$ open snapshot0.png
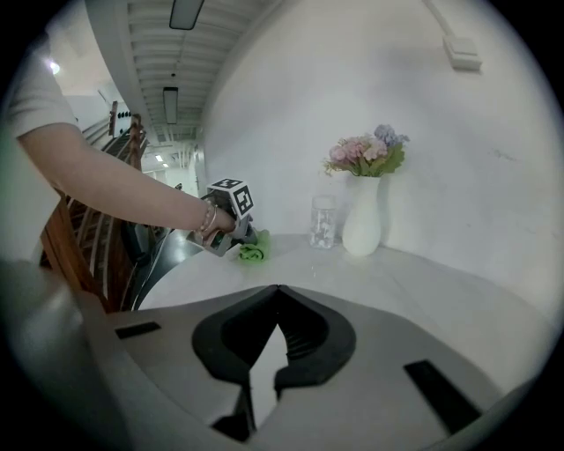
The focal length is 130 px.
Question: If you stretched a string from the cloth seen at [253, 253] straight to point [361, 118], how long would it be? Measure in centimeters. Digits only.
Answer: 51.6

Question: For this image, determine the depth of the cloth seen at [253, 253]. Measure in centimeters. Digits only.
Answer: 33.0

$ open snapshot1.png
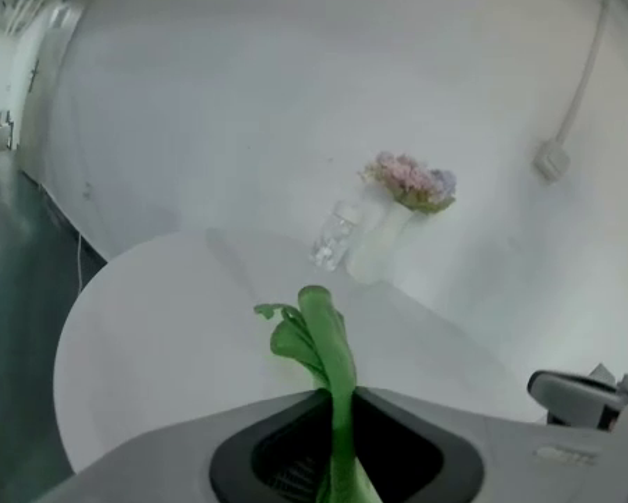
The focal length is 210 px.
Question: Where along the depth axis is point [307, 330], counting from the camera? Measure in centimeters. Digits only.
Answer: 11.1

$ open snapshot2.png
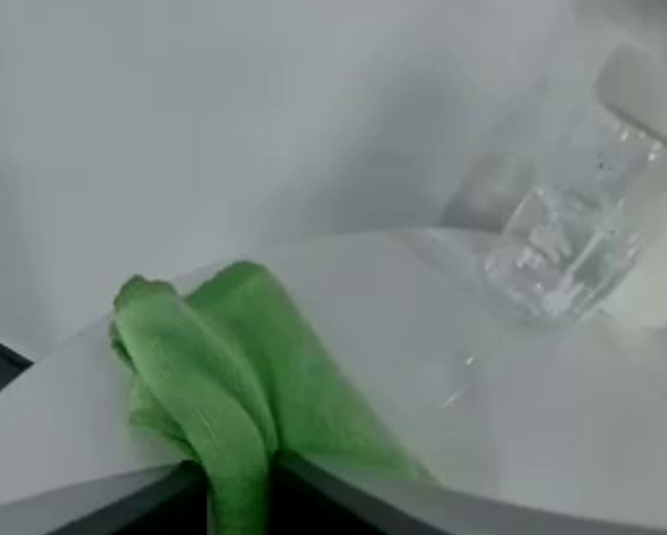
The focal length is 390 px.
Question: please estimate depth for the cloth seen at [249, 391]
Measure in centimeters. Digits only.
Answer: 11.2

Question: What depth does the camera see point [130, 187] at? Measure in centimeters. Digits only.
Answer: 39.5

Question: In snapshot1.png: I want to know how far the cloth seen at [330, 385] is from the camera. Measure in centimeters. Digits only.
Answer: 9.3

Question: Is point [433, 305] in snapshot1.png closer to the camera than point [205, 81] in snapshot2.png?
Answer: No.

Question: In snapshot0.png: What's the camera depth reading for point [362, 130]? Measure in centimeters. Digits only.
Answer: 32.8

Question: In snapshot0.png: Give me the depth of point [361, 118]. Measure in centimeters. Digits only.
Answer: 31.6

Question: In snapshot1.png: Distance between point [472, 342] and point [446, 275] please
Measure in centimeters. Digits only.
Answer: 25.0

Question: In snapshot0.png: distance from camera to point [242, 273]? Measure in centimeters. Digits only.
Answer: 28.6

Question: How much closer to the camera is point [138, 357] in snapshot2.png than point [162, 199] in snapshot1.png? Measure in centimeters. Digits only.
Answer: 63.5

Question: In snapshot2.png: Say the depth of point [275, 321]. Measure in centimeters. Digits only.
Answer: 13.3

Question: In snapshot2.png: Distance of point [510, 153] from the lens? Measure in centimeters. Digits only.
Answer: 32.7

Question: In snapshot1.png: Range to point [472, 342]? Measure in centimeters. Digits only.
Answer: 51.4

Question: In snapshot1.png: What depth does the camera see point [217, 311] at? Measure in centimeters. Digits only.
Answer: 23.3

